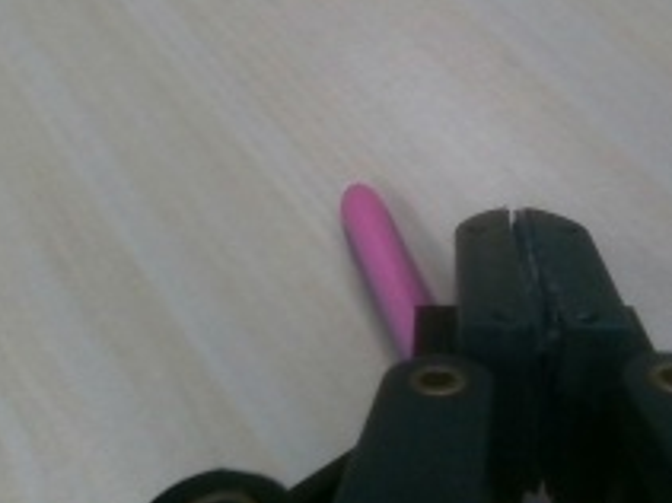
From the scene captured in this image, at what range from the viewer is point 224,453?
0.123 metres

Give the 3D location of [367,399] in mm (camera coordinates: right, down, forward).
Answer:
(6, 25, 119)

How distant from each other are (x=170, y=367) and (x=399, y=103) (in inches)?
2.54

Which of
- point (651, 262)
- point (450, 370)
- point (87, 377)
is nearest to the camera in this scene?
point (450, 370)

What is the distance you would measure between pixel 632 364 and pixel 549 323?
11 mm

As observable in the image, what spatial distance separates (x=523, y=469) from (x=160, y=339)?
7.7cm

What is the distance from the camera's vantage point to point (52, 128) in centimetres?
15.2

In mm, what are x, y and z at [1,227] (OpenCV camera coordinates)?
(-64, -5, 148)

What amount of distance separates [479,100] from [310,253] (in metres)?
0.043

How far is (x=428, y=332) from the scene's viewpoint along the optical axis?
0.085 meters

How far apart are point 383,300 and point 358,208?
18 mm

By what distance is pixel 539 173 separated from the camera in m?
0.123

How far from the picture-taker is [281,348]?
126 mm

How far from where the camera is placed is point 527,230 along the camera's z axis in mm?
93

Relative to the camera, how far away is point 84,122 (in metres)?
0.151

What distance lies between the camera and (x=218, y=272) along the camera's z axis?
0.437 feet

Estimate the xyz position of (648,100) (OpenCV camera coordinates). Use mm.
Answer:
(59, -29, 122)

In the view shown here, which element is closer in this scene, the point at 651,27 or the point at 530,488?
the point at 530,488

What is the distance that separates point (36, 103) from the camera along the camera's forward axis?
0.155m

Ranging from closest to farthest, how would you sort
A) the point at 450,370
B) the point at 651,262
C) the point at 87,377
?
the point at 450,370 → the point at 651,262 → the point at 87,377

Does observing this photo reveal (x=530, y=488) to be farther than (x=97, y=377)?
No

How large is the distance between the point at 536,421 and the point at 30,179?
0.381ft

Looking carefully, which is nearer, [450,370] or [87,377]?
[450,370]
